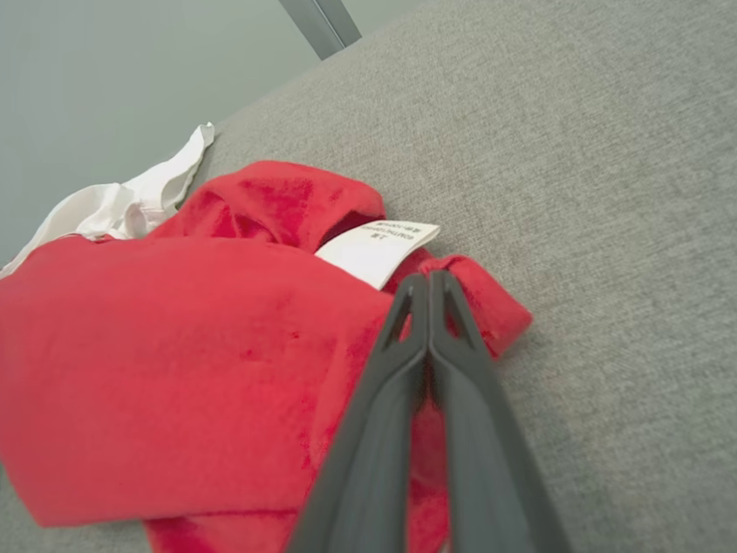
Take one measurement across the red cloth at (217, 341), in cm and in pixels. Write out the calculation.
True span ≈ 15.8 cm
Edge pixels: (32, 513), (377, 193)
Span in pixels = √((377 - 32)² + (513 - 193)²) = 471 px
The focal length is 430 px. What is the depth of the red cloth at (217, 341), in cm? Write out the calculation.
Distance from the camera = focal length · true span / span in pixels = 430 · 15.8 / 471 = 14.4 cm
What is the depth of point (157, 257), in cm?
16.1
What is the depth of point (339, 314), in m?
0.118
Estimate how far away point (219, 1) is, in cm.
57.3
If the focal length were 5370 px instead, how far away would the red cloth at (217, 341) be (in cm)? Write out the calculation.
Distance from the camera = focal length · true span / span in pixels = 5370 · 15.8 / 471 = 180.1 cm
